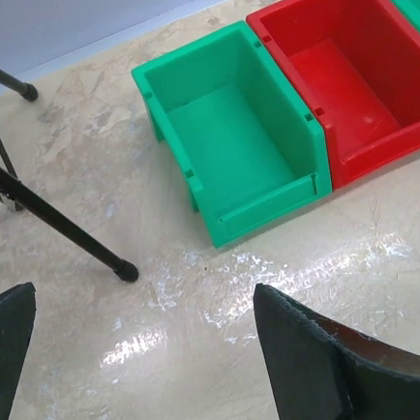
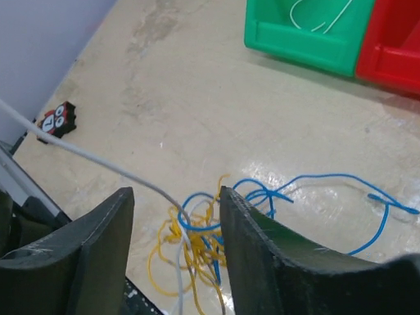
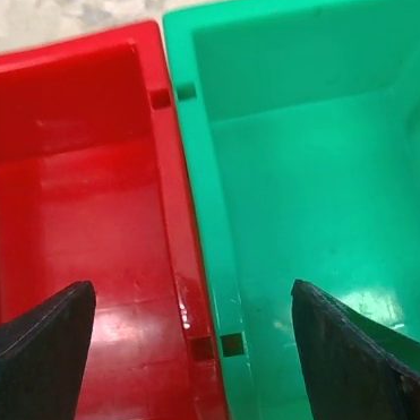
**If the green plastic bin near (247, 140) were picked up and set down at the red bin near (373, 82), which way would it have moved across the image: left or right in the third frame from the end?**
right

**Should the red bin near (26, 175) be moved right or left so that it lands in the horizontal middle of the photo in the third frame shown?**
right

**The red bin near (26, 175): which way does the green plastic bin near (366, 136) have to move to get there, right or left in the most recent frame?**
left

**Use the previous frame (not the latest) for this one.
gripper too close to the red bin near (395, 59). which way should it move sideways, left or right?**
left

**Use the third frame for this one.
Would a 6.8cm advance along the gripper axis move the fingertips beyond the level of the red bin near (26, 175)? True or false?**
False.

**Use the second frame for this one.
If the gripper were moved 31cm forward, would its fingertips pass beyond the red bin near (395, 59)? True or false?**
True.

